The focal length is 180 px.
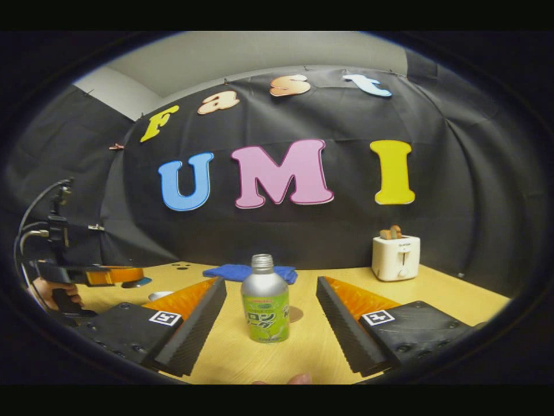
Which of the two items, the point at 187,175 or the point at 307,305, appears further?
the point at 187,175

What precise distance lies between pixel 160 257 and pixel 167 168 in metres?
0.53

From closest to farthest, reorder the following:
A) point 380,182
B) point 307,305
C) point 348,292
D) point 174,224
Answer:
point 348,292 < point 307,305 < point 380,182 < point 174,224

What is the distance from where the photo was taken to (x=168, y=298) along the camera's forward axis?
85mm

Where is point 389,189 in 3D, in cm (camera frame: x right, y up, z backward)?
(43.1, 8.9, -55.6)

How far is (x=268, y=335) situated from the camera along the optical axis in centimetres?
20.4

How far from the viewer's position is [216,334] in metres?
0.22

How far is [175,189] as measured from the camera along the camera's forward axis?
0.70 m

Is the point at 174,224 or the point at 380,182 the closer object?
the point at 380,182

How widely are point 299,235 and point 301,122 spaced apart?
50.7 centimetres

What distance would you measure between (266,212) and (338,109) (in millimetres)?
590

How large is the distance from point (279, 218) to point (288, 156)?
0.26 meters

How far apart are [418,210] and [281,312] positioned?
26.79 inches

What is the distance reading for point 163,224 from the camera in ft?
2.41

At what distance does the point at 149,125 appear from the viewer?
0.63 meters

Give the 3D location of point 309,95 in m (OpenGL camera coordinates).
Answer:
(0.149, 0.588, -0.605)

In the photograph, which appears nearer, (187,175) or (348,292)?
(348,292)

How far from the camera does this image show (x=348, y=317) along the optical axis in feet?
0.23

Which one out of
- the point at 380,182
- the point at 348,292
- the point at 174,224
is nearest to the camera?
the point at 348,292

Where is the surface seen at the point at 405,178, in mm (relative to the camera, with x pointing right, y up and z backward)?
(514, 147, -536)

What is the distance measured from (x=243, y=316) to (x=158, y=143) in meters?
0.95

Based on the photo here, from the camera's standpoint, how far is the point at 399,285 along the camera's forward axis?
0.37 metres

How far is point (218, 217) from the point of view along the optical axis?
0.69m
